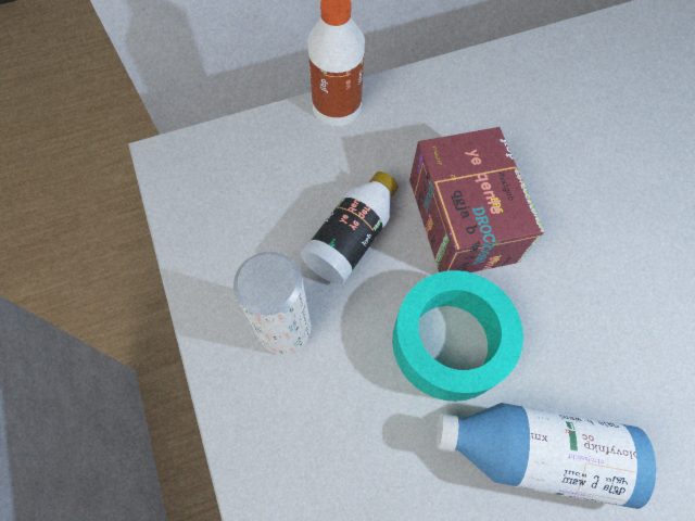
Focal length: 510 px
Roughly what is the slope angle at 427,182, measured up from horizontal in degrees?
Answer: 88 degrees
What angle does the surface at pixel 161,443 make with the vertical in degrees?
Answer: 90 degrees
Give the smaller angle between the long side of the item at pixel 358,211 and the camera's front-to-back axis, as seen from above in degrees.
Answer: 32 degrees
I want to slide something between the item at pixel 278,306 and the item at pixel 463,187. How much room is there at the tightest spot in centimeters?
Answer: 14.4 cm
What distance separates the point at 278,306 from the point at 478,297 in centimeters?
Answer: 20.2 cm
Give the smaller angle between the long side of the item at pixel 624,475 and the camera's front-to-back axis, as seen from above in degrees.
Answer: 82 degrees
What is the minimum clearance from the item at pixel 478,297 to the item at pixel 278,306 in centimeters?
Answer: 8.2 cm
